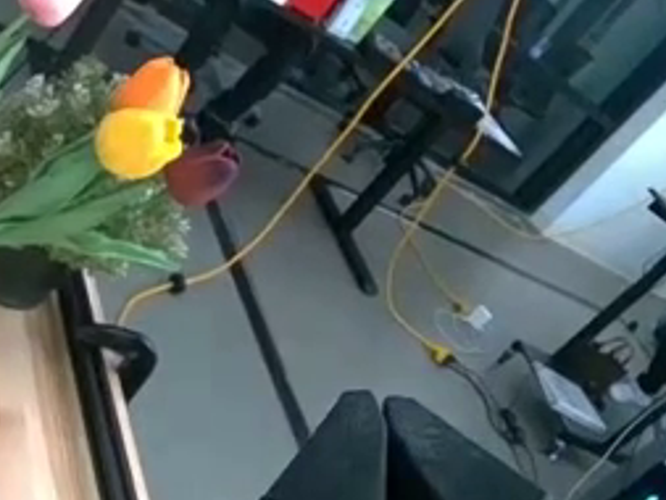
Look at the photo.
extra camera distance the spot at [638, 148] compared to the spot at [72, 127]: 4.84 metres
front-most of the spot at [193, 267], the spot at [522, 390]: The spot at [193, 267]
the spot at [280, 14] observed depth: 2.39 metres
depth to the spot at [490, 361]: 3.66 metres
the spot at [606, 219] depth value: 5.81 metres
